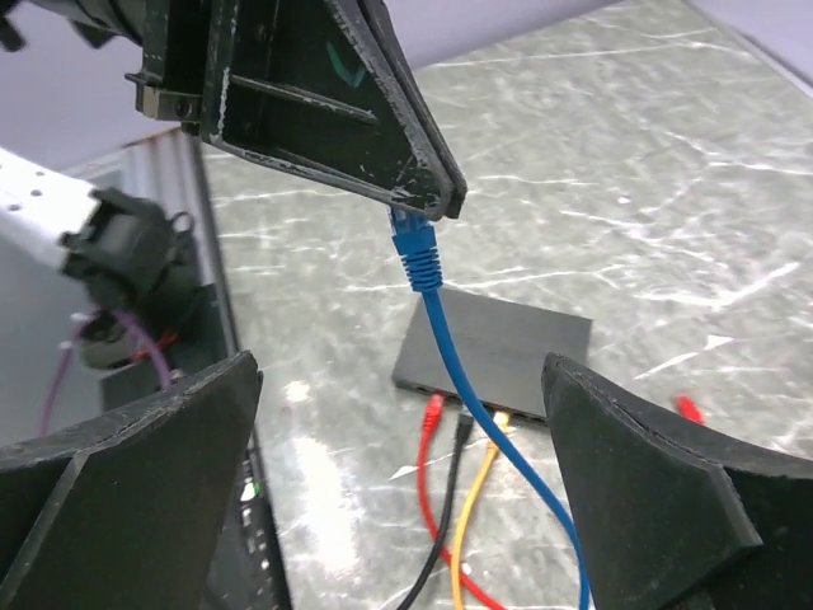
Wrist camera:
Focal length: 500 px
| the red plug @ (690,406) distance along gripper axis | 11.8 centimeters |
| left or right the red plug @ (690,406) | Right |
